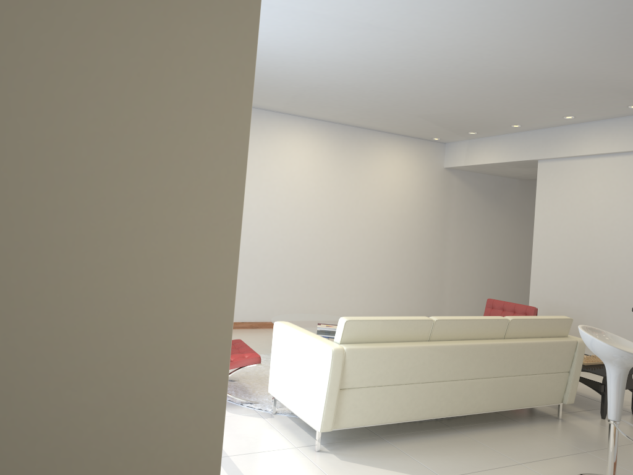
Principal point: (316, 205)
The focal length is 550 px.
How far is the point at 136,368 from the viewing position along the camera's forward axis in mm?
1556

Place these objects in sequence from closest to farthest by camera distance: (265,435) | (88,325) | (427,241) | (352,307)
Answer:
(88,325)
(265,435)
(352,307)
(427,241)

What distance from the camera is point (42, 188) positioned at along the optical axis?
1444mm

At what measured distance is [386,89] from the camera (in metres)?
6.36

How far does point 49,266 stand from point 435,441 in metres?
3.48

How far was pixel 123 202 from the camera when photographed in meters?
1.54

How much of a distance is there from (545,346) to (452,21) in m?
2.75

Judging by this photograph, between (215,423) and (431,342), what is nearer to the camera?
(215,423)

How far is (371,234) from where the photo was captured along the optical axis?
888cm

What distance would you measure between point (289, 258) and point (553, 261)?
12.2 ft

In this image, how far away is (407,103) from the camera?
6.97m

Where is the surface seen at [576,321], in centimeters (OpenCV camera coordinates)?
(340, 152, 715)

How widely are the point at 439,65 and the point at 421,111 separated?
2.04 meters

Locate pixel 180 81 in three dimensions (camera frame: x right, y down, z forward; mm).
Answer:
(-402, -363, 1614)

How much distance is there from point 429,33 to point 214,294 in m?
3.53

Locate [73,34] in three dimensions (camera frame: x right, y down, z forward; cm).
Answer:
(-66, -46, 148)

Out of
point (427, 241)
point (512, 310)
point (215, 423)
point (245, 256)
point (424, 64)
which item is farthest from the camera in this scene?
point (427, 241)

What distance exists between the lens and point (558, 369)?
4.71 metres

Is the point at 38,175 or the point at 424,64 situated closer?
the point at 38,175

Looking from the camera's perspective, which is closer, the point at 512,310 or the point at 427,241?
the point at 512,310

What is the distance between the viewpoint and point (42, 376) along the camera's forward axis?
1445mm

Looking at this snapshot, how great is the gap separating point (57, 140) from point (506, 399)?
4.16 m

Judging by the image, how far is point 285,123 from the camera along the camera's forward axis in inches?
322
